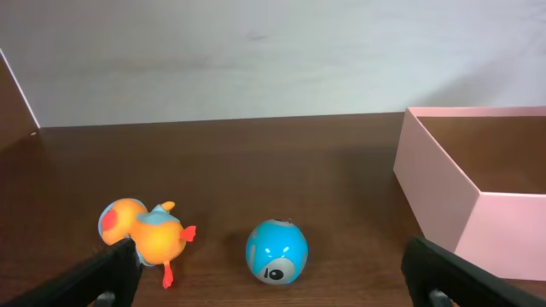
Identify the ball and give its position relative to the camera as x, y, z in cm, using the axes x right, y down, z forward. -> (0.2, 7.9, 24.4)
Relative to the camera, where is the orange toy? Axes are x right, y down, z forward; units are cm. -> (-11.8, 7.5, 27.3)
